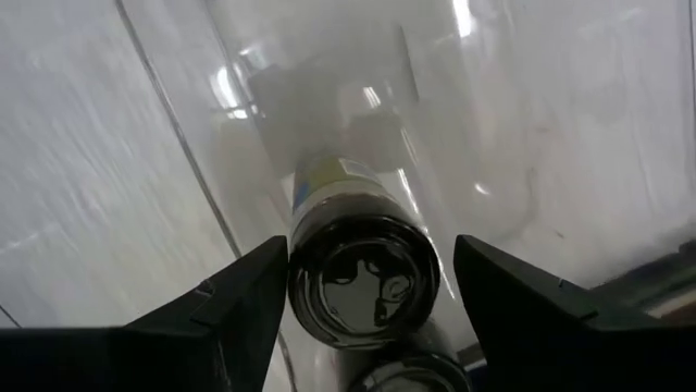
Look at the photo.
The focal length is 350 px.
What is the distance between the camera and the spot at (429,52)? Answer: I'd say 0.192 m.
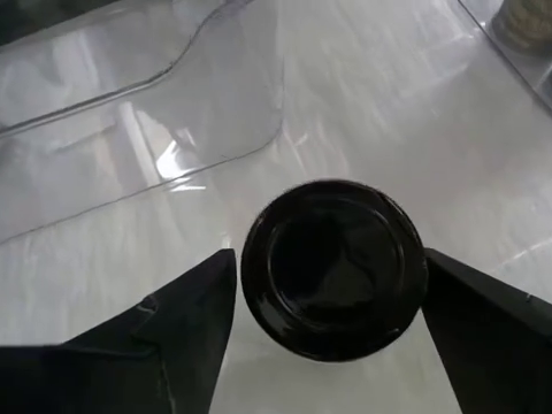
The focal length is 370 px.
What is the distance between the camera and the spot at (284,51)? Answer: I'd say 0.255 m.
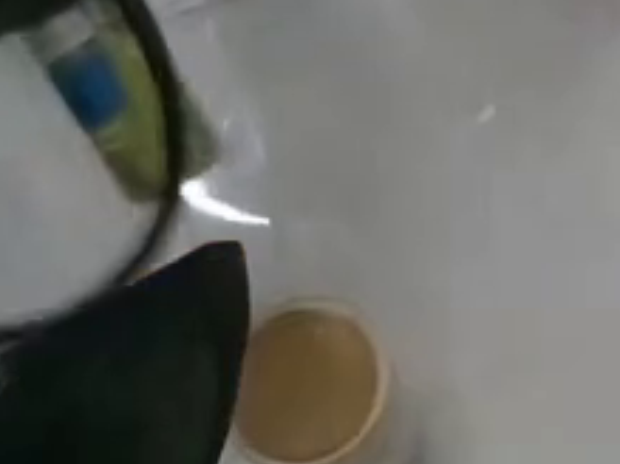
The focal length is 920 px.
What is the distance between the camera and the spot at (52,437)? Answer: I'd say 0.073 m.
